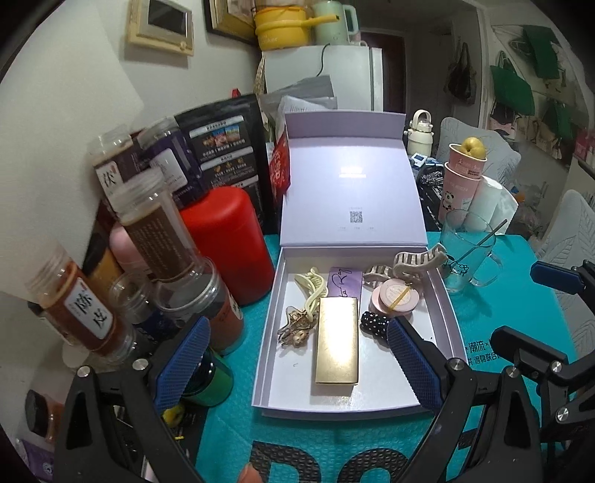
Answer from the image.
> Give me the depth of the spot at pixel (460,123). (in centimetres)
59 centimetres
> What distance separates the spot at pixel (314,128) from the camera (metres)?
0.38 metres
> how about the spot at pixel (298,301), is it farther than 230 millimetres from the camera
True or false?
true
